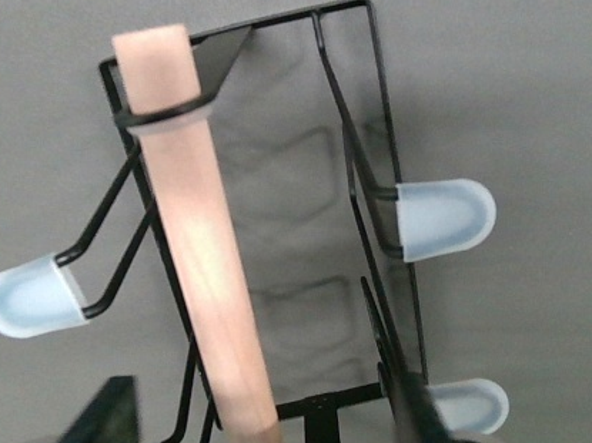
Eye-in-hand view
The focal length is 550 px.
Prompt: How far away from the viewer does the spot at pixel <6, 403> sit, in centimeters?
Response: 33.9 cm

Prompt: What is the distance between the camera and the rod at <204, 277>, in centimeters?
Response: 11.3 cm

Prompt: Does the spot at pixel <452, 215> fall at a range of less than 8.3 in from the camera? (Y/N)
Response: Y

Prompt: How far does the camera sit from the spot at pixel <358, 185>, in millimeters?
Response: 293 mm

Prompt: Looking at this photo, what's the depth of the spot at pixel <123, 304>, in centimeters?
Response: 31.6 cm

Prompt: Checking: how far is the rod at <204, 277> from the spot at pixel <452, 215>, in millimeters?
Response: 63 mm

